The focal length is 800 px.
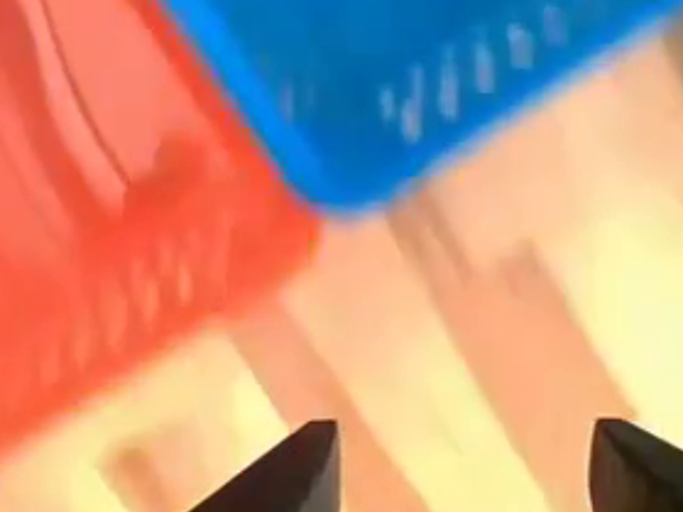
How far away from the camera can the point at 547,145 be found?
17.5 centimetres

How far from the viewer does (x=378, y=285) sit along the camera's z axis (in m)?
0.18

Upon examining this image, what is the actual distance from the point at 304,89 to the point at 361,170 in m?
0.06

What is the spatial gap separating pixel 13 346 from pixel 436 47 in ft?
0.37

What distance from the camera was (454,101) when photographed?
4.95 inches

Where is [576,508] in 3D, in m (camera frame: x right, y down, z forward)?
(0.058, 0.062, 0.189)

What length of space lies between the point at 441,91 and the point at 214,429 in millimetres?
97

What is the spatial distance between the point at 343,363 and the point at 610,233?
6.8 centimetres

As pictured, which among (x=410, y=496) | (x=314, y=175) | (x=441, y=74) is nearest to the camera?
(x=314, y=175)

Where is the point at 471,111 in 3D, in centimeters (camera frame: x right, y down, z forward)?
(2.0, -2.1, 11.9)

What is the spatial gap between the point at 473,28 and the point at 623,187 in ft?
0.16

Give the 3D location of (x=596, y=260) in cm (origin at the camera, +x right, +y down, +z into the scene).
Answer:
(5.9, 0.1, 17.9)

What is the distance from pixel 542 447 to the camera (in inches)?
7.35

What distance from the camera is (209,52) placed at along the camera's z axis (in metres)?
0.11

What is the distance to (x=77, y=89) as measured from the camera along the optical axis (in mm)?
171

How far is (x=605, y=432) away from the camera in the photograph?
0.10 meters

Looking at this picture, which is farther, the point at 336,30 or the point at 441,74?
the point at 336,30

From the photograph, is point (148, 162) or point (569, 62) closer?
point (569, 62)

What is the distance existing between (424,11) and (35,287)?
0.10 m

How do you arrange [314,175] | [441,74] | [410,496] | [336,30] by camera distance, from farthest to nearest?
[410,496], [336,30], [441,74], [314,175]

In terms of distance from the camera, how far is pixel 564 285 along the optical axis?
18.0cm

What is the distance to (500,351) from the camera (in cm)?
18.3

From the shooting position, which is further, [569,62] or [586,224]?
[586,224]
